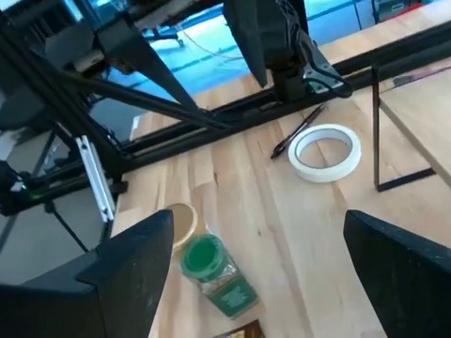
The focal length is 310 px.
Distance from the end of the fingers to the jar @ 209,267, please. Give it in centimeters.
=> 18.1 cm.
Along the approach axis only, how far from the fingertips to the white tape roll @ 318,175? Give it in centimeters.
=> 29.6 cm in the pointing direction.
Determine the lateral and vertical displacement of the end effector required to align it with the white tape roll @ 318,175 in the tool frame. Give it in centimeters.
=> It's 10.8 cm right and 9.8 cm down in the gripper's frame.
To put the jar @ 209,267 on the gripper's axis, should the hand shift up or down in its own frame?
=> In gripper coordinates, the vertical direction toward the jar @ 209,267 is down.
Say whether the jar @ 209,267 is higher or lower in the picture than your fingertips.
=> In the picture, the jar @ 209,267 appears lower than the fingertips.
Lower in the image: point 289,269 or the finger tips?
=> In the image, point 289,269 appears lower than the finger tips.
